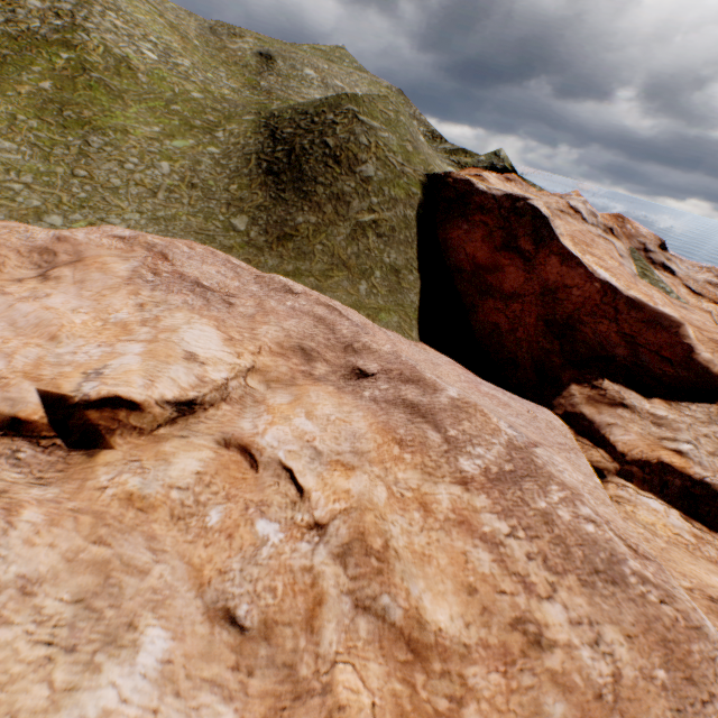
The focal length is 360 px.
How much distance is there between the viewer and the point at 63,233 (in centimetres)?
1880

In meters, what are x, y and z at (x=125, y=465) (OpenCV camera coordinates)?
(-7.42, 3.36, 11.39)

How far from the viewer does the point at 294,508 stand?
11750 millimetres

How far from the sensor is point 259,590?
32.0ft

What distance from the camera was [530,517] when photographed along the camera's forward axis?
38.8 ft

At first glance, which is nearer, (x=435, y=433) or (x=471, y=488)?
(x=471, y=488)

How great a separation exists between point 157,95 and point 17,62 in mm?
9706

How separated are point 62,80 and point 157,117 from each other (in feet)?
24.2

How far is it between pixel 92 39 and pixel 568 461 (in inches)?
2011

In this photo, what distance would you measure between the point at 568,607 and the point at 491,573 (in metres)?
2.06

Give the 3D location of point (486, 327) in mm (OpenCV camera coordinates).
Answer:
(9183, -2306, 25891)

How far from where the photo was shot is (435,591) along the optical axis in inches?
398

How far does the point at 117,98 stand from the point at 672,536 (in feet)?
156

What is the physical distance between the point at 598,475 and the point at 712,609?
7.67m

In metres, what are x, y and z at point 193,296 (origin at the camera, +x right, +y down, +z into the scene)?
(-8.15, -3.06, 17.67)

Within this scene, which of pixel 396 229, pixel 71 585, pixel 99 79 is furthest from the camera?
pixel 99 79

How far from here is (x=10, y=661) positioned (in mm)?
7387

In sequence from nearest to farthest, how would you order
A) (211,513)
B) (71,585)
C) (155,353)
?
(71,585), (211,513), (155,353)

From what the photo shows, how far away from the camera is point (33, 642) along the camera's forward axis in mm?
7758

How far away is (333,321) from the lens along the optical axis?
62.8 ft

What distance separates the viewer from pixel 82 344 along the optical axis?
13.8 metres

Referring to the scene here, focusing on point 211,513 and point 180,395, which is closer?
point 211,513

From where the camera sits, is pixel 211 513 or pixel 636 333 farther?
pixel 636 333
